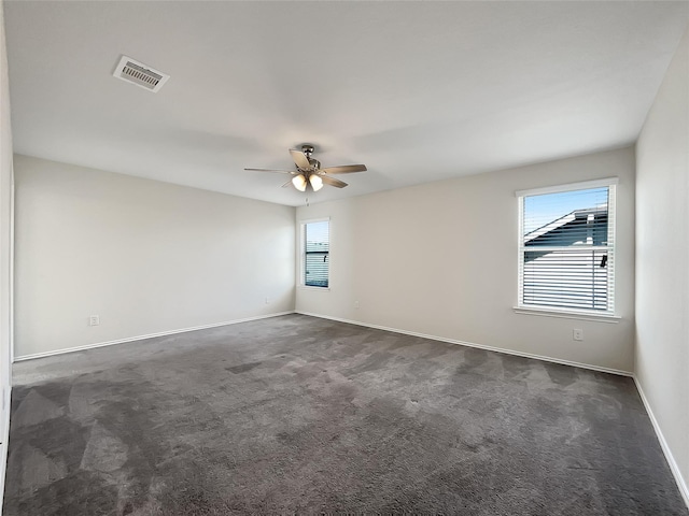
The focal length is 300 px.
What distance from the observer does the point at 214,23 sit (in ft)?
5.20

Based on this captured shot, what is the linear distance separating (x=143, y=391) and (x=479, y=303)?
411 cm

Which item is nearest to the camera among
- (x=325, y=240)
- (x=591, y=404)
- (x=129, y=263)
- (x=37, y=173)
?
(x=591, y=404)

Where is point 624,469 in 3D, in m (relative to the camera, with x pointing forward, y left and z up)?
(1.77, -1.68, -1.27)

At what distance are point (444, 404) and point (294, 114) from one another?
281 centimetres

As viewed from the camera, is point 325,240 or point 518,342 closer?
point 518,342

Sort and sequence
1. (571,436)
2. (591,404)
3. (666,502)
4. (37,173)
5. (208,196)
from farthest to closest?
1. (208,196)
2. (37,173)
3. (591,404)
4. (571,436)
5. (666,502)

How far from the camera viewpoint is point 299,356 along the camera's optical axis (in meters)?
3.78

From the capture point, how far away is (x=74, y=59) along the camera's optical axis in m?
1.87

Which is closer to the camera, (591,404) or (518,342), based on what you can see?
(591,404)

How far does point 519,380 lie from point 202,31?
12.8 ft

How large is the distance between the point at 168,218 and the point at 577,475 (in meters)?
5.60

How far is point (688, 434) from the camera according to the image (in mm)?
1545

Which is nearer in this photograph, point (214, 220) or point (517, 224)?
point (517, 224)

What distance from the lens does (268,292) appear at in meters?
6.37

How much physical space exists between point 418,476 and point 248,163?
3.70 metres

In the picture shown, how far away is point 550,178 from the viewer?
12.0 ft

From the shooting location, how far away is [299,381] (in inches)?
119

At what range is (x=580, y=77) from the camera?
2041mm

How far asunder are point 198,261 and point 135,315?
124 cm

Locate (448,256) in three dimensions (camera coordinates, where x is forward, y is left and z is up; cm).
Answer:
(451, -159, 2)

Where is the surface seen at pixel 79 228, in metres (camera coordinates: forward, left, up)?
(4.03, 3.62, 0.40)

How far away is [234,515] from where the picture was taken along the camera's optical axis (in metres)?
1.43
